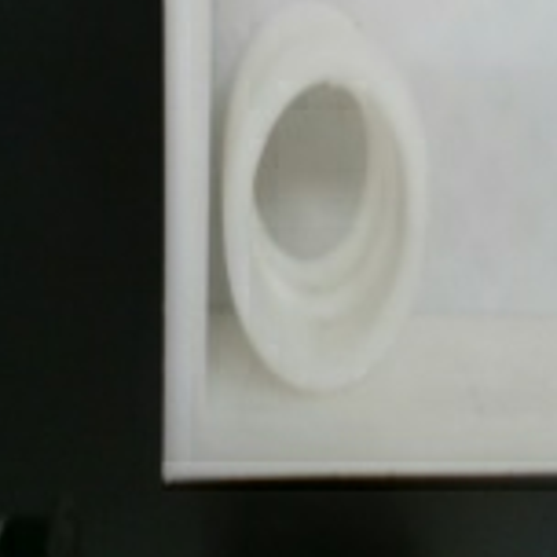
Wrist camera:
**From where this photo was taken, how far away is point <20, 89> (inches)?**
4.3 in

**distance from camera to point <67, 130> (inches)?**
4.4 in

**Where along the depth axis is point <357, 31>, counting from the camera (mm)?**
108 mm

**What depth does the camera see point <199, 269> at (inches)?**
3.7 in

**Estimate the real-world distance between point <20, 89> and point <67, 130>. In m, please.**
0.009 m

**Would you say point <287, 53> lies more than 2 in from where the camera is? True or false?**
true

